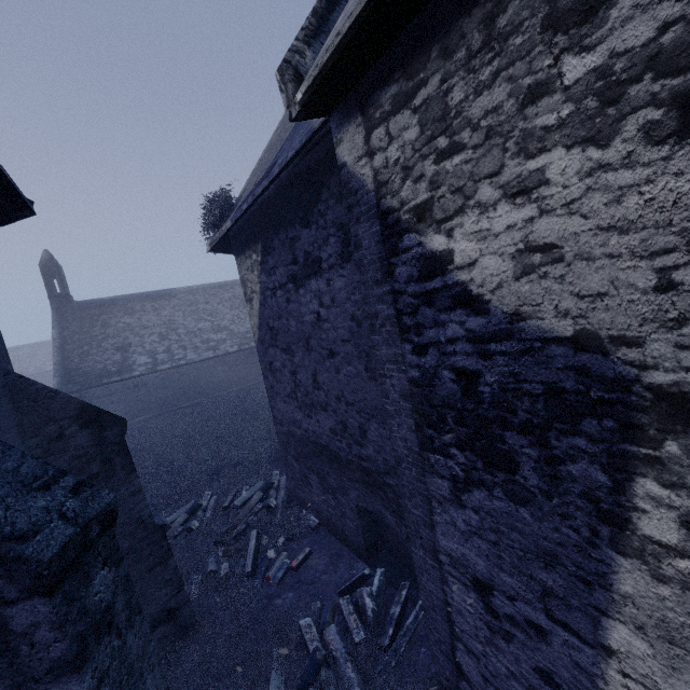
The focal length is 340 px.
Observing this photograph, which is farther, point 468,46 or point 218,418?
point 218,418

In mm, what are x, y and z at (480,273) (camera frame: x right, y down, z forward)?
(916, -485, 2336)

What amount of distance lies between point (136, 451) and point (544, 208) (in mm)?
17768

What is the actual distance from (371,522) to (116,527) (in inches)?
167

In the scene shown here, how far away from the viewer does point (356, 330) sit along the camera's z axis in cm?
498

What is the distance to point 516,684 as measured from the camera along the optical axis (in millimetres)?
2980

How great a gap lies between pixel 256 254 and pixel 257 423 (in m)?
10.7

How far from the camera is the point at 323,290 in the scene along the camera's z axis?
5422mm

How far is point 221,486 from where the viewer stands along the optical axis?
10.8 metres

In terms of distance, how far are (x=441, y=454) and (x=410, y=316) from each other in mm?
1267

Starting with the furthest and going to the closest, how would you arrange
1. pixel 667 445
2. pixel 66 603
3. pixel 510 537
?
pixel 510 537
pixel 66 603
pixel 667 445

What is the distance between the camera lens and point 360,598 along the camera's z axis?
562 cm

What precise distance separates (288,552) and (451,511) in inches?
229

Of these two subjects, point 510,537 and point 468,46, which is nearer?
point 468,46

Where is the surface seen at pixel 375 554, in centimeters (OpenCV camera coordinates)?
(60, 411, 677)

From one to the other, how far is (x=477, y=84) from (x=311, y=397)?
562 cm

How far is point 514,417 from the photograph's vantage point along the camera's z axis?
7.80 feet

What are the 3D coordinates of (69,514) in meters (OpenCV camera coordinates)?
(-1.78, 1.10, 2.23)

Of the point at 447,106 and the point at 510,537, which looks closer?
the point at 447,106

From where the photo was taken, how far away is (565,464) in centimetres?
215

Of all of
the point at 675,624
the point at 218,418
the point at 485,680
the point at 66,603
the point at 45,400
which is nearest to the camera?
the point at 675,624

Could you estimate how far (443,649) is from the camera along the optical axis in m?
3.82

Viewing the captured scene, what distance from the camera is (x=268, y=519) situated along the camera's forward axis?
845 cm
